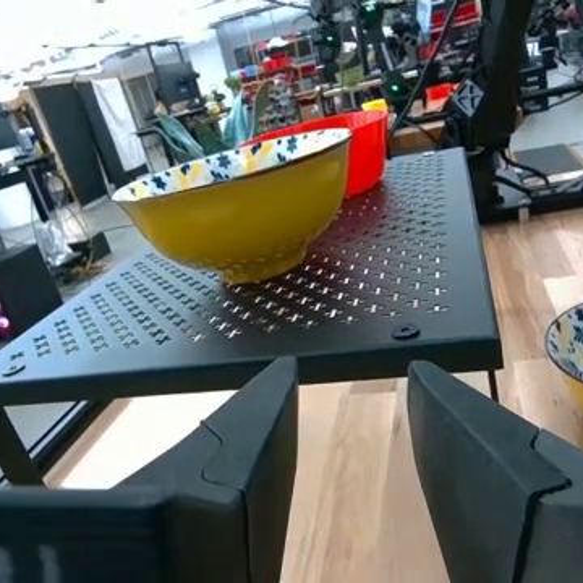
Question: How far to the side of the end effector does the rack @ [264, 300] lie? Roughly is fine.
Answer: Left 3 centimetres.

Question: How far should the end effector advance along its axis to be level with the yellow-sided patterned bowl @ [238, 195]? Roughly is fine.
Answer: 13 centimetres.

Question: With depth held fixed, what translation aligns the gripper with the yellow-sided patterned bowl? Roughly is fine.
Answer: Left 4 centimetres, then up 2 centimetres.

